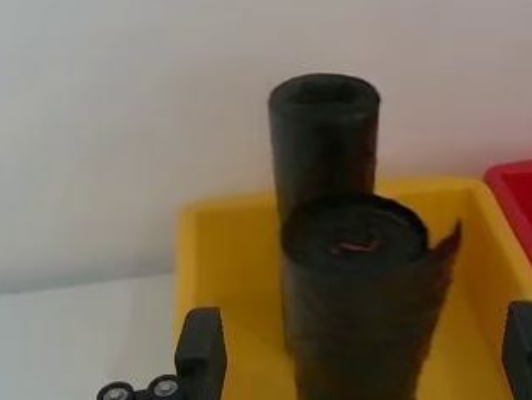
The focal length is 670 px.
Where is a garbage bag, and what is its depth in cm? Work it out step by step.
Pixel: (363, 322)
Edges: (287, 332), (432, 332)
Apparent size = 432 - 287 = 145 px
Real size: about 4.9 cm
Depth = focal length * real size / apparent size = 670 * 4.9 / 145 = 22.6 cm
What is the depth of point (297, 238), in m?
0.22
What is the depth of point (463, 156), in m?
0.45
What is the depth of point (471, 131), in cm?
43.5
